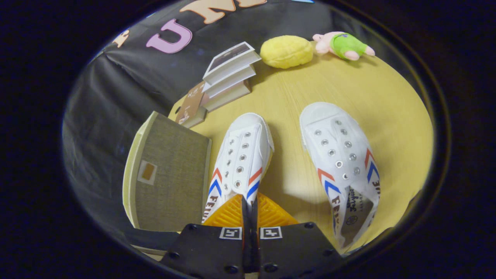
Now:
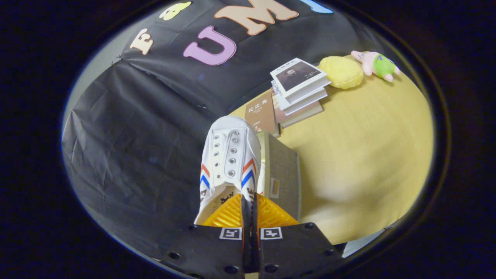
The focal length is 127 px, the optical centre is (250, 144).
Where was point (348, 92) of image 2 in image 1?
[288, 72]
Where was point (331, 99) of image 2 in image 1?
[265, 80]
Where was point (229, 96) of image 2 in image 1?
[181, 82]
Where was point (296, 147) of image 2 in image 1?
[214, 133]
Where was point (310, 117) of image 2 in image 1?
[234, 100]
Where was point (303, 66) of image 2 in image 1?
[241, 47]
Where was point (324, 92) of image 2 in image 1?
[252, 71]
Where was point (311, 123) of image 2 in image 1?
[233, 106]
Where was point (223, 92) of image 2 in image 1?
[175, 78]
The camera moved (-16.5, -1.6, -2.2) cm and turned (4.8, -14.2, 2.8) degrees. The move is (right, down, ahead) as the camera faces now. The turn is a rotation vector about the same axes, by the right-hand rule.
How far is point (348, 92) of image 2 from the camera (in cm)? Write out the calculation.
Same point in image 1: (288, 72)
Lens distortion: too large to triangulate
Depth by eye ≈ 31.0 cm
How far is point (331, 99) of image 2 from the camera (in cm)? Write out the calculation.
Same point in image 1: (265, 80)
Lens distortion: too large to triangulate
Depth by eye ≈ 35.3 cm
